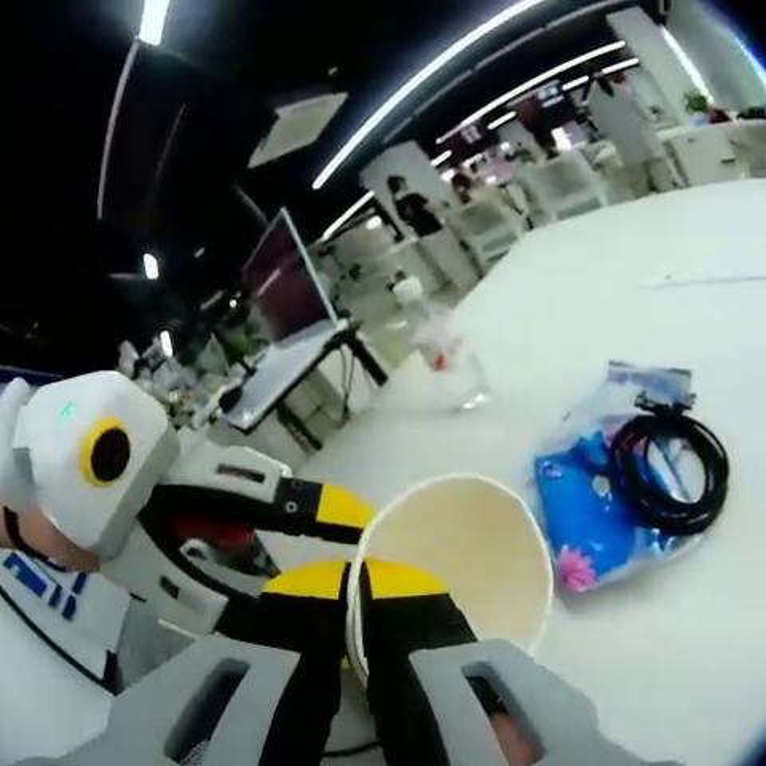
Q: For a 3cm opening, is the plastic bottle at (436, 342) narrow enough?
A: No.
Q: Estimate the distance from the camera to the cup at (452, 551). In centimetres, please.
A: 12.1cm.
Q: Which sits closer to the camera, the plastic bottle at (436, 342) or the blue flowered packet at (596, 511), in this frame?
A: The blue flowered packet.
